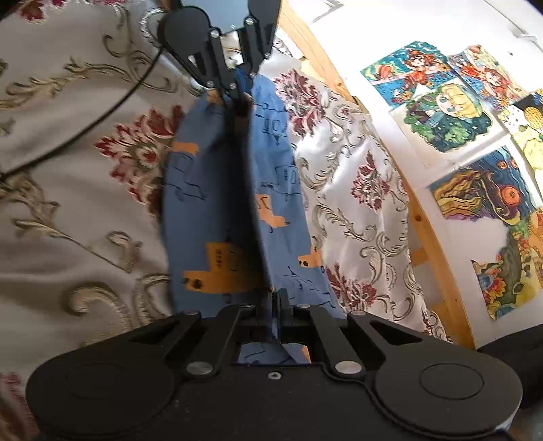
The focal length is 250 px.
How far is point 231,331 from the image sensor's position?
7.5cm

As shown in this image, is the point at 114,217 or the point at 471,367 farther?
the point at 114,217

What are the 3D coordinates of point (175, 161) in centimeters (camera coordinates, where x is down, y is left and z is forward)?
(-6.1, 8.3, 19.5)

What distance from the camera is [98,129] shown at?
140 mm

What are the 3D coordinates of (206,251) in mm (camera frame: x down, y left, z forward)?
(13, 51, 184)

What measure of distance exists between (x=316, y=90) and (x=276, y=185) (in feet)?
1.198

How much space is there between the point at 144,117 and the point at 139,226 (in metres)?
0.107

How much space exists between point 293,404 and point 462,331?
0.864 meters

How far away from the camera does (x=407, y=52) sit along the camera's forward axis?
789 mm

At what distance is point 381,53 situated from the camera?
0.850 metres

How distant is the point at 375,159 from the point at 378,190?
0.413ft

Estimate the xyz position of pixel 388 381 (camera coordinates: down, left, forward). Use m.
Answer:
(0.035, -0.027, 0.049)

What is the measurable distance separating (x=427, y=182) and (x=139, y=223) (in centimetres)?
89.0

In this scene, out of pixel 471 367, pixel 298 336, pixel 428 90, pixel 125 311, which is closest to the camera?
pixel 471 367

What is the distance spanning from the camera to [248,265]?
0.674 ft

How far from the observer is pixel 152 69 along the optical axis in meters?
0.209

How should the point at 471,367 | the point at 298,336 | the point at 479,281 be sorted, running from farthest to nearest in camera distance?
1. the point at 479,281
2. the point at 298,336
3. the point at 471,367

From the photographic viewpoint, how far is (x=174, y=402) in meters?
0.043

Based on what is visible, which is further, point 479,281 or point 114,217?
point 479,281

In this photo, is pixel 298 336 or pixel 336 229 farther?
pixel 336 229

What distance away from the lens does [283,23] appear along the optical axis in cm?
43.5

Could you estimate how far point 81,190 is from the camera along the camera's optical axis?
11.7 centimetres

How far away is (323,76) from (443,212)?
23.27 inches
